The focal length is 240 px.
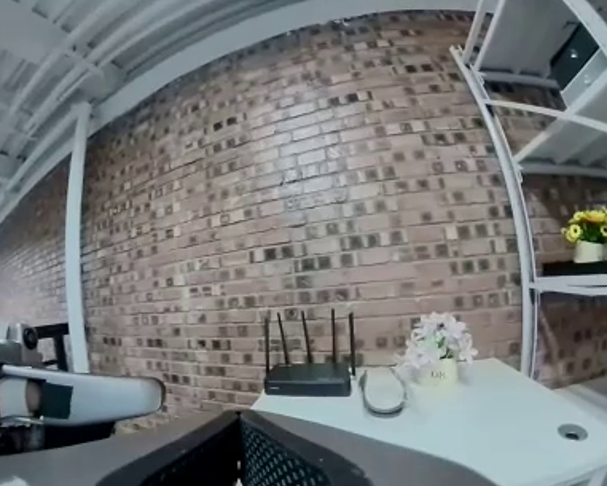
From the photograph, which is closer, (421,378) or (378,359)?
(421,378)

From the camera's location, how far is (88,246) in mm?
1164

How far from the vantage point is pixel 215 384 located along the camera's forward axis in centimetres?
89.0

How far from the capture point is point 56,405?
61mm

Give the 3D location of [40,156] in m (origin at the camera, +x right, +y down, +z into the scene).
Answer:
(-2.229, -0.930, 1.326)

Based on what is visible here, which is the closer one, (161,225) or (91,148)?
(161,225)

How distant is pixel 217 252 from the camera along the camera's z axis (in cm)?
99.3

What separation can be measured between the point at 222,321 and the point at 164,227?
56.3cm

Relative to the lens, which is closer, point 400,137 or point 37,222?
point 400,137

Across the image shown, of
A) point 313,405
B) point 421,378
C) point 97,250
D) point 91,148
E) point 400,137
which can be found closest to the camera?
point 313,405

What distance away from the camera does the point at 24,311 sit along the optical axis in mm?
1238

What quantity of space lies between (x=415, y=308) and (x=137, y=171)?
4.977 ft

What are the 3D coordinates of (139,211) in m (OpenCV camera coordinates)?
(-0.873, -0.208, 1.115)

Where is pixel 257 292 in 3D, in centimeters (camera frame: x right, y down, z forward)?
(-18.2, 19.7, 93.6)

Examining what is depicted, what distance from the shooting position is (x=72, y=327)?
2.883 ft

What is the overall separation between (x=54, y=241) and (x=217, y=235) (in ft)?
5.058

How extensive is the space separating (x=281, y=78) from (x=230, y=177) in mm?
551

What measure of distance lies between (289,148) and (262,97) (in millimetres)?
327

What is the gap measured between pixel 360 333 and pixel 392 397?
0.970ft

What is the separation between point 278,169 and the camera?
1.011 metres

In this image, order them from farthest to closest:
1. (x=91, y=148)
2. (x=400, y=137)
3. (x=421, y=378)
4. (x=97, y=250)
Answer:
(x=91, y=148) → (x=97, y=250) → (x=400, y=137) → (x=421, y=378)

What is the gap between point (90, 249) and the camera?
1154 millimetres

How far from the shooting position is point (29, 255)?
4.320 feet
